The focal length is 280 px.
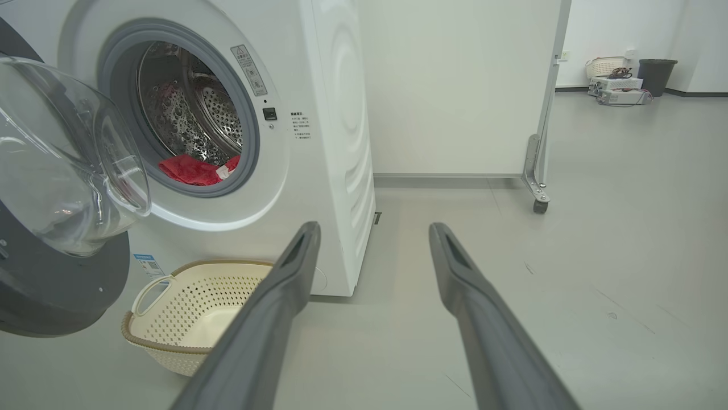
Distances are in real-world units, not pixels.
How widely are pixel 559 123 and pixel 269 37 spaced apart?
1980 millimetres

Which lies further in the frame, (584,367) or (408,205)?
(408,205)

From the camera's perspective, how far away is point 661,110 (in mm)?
1873

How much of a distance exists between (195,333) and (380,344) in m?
0.43

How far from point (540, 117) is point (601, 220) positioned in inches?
15.47

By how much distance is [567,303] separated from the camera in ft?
2.12

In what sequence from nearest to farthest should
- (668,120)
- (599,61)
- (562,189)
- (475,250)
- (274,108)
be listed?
(274,108) → (475,250) → (562,189) → (668,120) → (599,61)

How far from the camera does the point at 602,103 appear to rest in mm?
2112

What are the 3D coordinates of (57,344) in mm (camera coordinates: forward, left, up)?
(652, 760, -289)

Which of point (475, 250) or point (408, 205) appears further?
point (408, 205)

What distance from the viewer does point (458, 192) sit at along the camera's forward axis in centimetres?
113.0

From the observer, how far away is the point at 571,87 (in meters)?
2.35

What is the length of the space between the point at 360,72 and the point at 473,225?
22.99 inches

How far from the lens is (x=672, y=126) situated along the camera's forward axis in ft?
5.19

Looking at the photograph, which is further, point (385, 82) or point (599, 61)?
point (599, 61)

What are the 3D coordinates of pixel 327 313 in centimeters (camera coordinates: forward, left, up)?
(68.1, 8.8, -20.9)

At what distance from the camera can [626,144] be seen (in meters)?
1.38

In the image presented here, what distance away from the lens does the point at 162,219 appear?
623 mm

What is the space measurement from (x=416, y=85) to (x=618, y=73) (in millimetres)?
2226

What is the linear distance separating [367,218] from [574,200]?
76.4 cm

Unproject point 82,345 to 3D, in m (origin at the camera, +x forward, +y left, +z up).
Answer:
(0.650, 0.688, -0.289)

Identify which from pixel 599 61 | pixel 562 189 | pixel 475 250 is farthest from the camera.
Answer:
pixel 599 61

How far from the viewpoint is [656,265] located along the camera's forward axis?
2.343 feet
